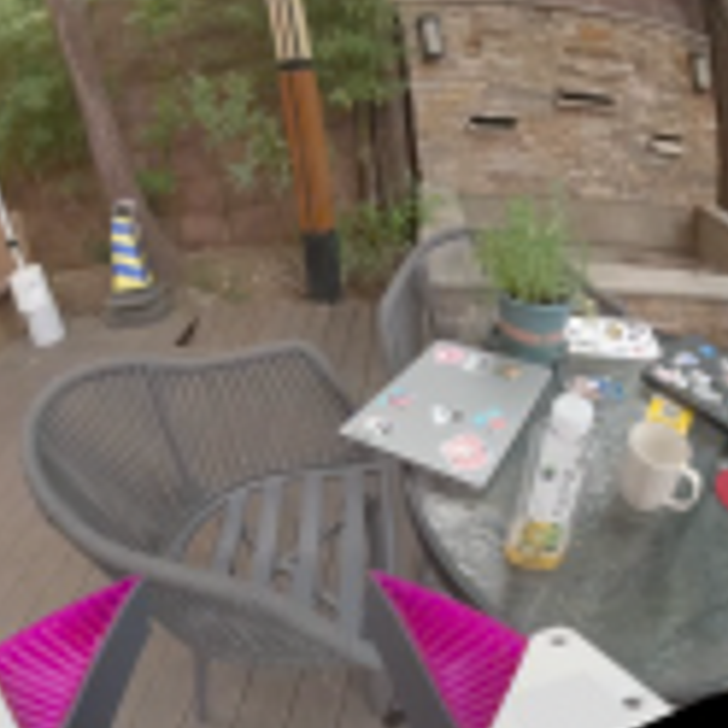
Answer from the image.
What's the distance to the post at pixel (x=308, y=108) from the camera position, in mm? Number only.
2644

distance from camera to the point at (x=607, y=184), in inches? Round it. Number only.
133

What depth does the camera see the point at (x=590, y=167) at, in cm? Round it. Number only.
333

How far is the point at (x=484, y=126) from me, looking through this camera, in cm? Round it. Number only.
329

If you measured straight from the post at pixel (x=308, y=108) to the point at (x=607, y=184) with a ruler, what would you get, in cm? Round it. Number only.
228

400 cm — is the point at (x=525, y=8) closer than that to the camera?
Yes

